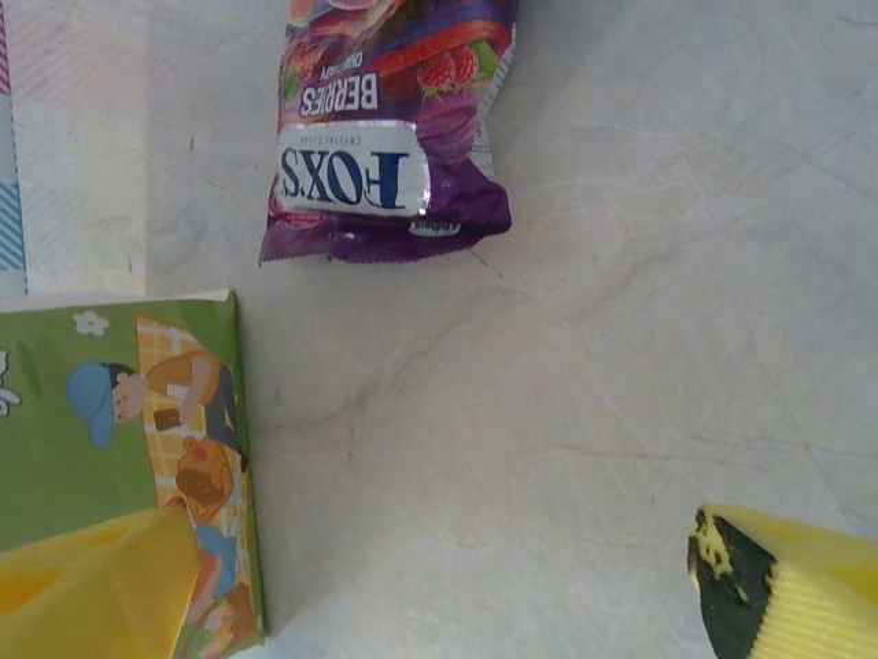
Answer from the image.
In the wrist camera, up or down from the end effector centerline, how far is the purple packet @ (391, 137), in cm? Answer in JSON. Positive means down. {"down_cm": -5.1}
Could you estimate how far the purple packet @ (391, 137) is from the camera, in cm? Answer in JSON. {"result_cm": 17.6}
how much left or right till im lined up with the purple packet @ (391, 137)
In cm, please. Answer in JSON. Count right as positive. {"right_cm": -1.5}
